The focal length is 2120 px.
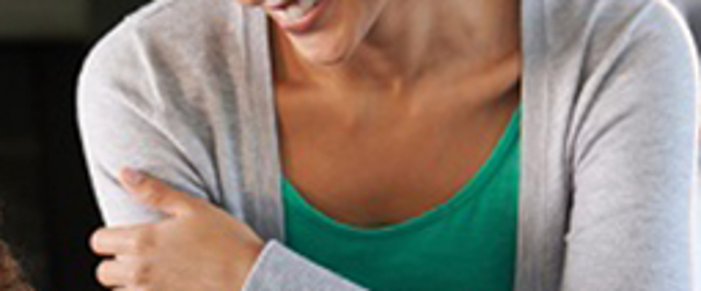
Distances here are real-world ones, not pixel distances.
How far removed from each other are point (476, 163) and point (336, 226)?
0.10 m

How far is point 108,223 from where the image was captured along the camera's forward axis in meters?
1.31

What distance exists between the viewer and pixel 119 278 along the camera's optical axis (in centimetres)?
122

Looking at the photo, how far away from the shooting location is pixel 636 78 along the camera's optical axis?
4.31 ft

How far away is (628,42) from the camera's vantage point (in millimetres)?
1326

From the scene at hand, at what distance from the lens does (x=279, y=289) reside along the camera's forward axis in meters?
1.18

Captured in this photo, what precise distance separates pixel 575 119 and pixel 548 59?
46 mm

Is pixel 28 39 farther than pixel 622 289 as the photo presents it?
Yes

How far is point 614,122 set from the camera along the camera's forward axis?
4.29 feet

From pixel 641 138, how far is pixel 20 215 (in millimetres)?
6305

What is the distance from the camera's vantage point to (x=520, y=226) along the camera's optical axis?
1310 millimetres

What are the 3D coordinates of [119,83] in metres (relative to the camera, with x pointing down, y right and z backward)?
(-0.04, -0.15, -1.35)

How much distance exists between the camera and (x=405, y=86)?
4.48ft

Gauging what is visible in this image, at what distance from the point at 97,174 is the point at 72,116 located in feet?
20.8

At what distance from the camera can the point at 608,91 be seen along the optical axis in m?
1.31

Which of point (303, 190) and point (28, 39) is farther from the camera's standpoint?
point (28, 39)

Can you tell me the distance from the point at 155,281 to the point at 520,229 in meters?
0.24

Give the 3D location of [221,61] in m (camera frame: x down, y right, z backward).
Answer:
(-0.05, -0.08, -1.35)

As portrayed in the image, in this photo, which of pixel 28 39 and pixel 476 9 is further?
pixel 28 39

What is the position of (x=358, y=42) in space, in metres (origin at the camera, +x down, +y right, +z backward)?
(-0.06, 0.00, -1.26)

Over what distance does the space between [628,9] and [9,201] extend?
6273 mm
